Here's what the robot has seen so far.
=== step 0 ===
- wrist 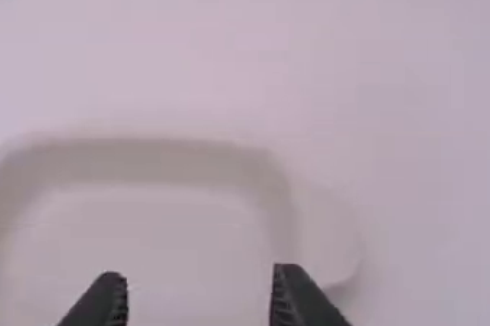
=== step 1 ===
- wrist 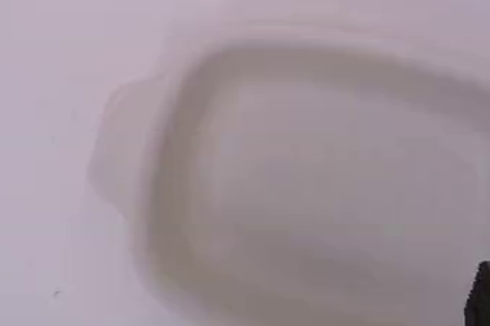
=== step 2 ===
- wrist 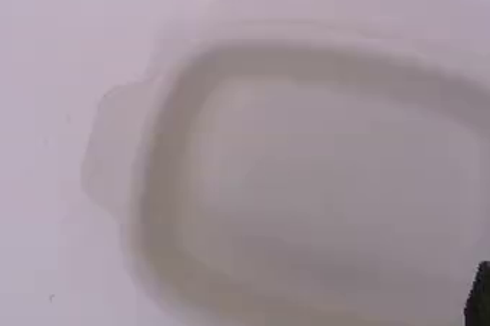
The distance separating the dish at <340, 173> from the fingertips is 20.8 cm.
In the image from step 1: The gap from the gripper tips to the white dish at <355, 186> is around 20.8 cm.
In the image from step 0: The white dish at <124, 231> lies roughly 25.6 cm from the fingertips.
